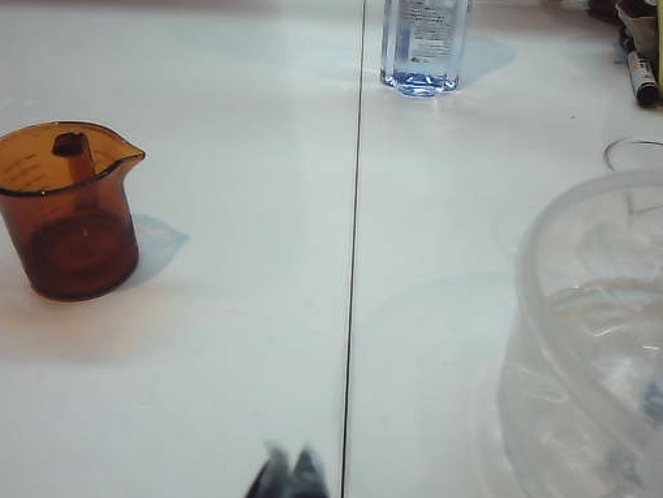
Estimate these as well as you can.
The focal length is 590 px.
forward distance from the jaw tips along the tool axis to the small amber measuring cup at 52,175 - 17.8 cm
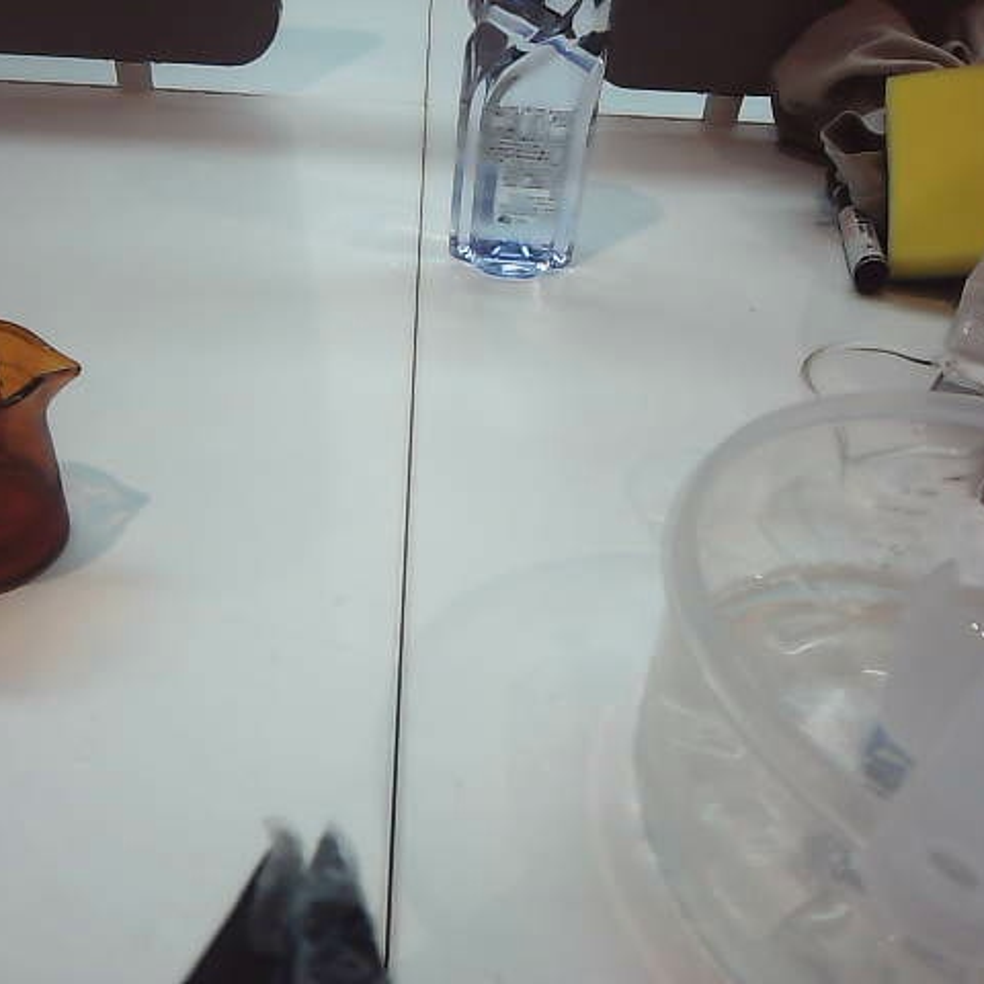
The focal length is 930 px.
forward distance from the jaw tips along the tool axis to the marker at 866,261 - 36.3 cm
